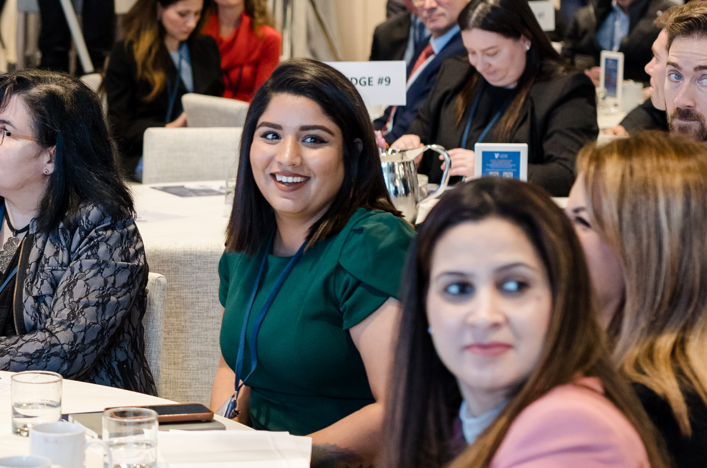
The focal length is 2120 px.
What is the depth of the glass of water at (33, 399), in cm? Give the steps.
Edges: (26, 371), (26, 436)
Real span ≈ 9.0 cm
Apparent span = 436 − 371 = 65 px
Distance from the camera = focal length × real span / apparent span = 2120 × 9.0 / 65 = 293.5 cm
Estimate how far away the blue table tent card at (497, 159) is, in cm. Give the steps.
Edges: (474, 162), (527, 162)
Real span ≈ 10.2 cm
Apparent span = 527 − 474 = 53 px
Distance from the camera = focal length × real span / apparent span = 2120 × 10.2 / 53 = 408.0 cm
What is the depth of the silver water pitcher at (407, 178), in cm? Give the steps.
Edges: (414, 148), (414, 223)
Real span ≈ 14.0 cm
Apparent span = 223 − 148 = 75 px
Distance from the camera = focal length × real span / apparent span = 2120 × 14.0 / 75 = 395.7 cm
